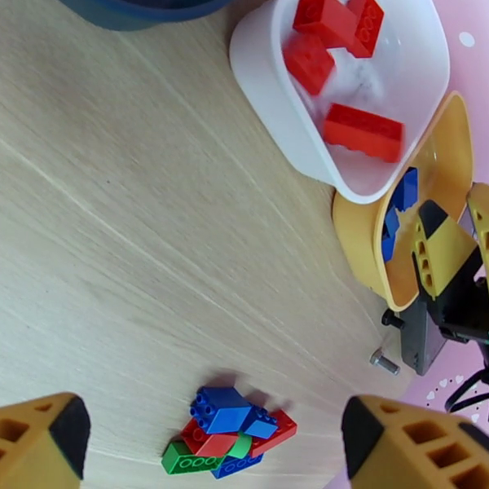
If you number the objects in this photo along a horizontal line so that the red lego at <369, 134> gets a smaller number than the green lego at <179, 460>, do you start counting from the right or left?
(A) right
(B) left
A
To touch the red lego at <369, 134> and then the green lego at <179, 460>, should the gripper travel to the left or right?
(A) left
(B) right
A
